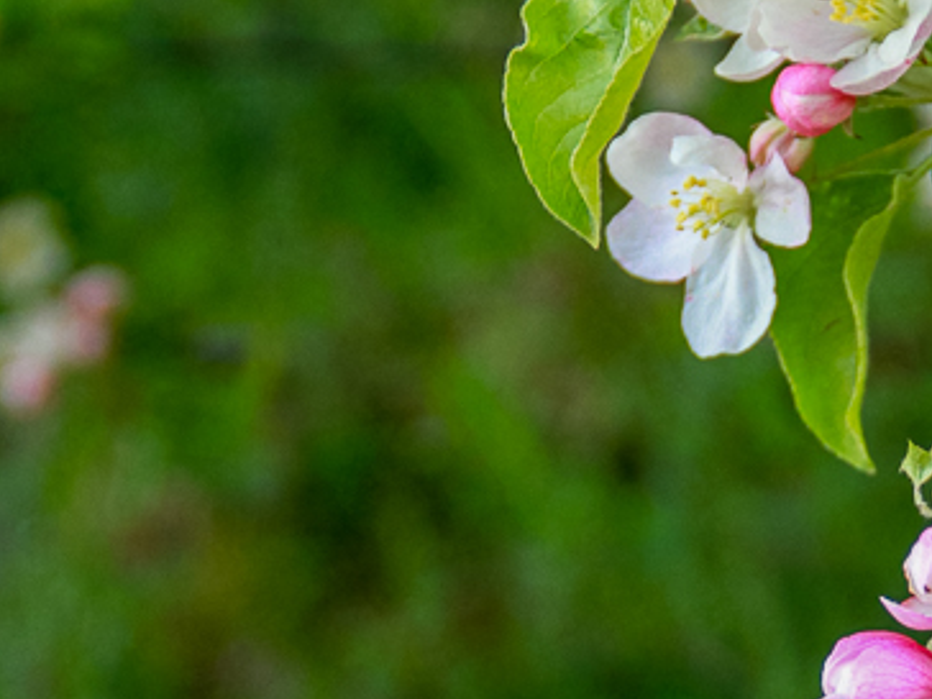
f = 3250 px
Measured across, the pink and white flower at (705,226) comes to 0.034 m.
The camera sees the pink and white flower at (705,226) at a depth of 0.448 m.
